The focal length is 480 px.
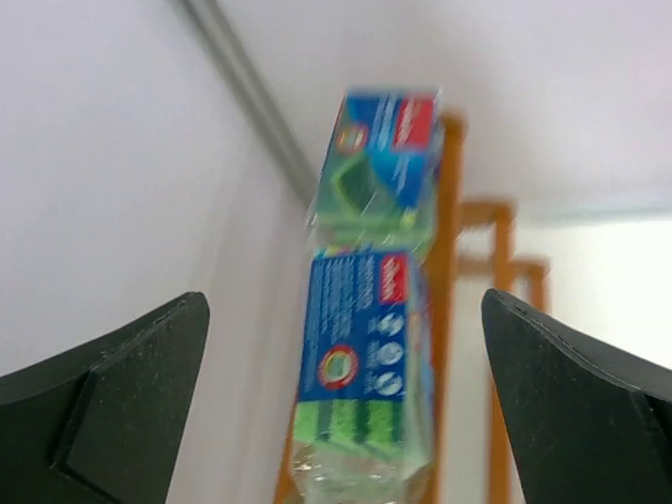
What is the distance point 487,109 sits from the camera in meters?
0.52

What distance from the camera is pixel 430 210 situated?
34.3 cm

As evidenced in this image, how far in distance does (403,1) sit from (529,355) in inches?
15.46

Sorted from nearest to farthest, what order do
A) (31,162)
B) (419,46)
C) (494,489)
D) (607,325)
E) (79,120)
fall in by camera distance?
(31,162) → (79,120) → (419,46) → (494,489) → (607,325)

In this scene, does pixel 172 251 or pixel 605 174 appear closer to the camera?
pixel 172 251

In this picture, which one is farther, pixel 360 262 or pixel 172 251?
pixel 172 251

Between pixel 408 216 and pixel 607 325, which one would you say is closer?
pixel 408 216

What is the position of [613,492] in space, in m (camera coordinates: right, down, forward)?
(0.045, 0.039, 0.078)

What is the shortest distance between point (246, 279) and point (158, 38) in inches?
9.79

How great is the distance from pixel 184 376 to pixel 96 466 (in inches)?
1.77

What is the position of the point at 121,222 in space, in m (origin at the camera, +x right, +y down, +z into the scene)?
(-0.158, -0.021, 0.356)

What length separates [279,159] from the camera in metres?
0.60

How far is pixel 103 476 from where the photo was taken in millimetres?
89

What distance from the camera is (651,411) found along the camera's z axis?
2.65 inches

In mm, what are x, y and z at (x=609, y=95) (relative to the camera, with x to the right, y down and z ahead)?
(282, -161, 487)

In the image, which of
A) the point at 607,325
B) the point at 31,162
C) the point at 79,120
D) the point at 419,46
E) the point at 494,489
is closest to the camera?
the point at 31,162

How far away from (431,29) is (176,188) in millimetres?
274

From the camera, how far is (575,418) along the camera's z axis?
90 mm

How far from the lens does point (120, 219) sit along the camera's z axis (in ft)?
1.16

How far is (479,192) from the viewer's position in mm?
658

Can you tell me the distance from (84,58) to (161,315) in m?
0.29

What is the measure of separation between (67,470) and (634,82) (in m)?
0.56

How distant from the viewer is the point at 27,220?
28.4 cm
